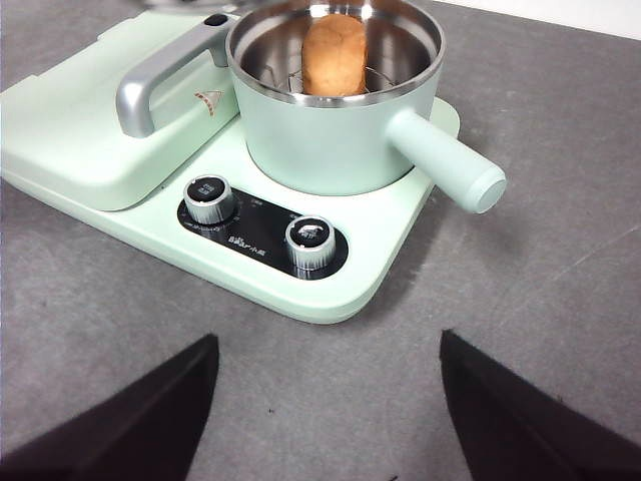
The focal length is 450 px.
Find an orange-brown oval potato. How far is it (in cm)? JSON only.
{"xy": [333, 55], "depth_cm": 32.2}
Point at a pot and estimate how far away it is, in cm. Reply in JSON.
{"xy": [336, 131], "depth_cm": 30.1}
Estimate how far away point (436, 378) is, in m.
0.313
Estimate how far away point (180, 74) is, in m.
0.386
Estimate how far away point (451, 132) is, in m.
0.391
